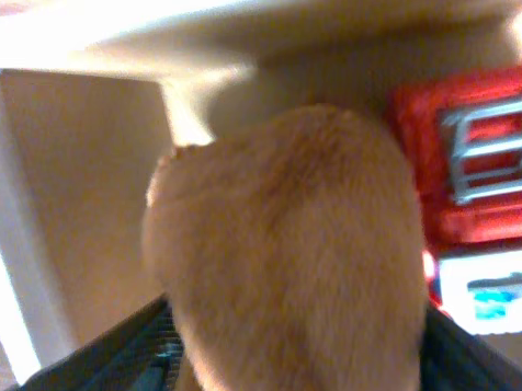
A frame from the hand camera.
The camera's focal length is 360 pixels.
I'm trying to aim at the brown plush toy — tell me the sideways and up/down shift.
The move is 0.1 cm to the left and 3.1 cm up.
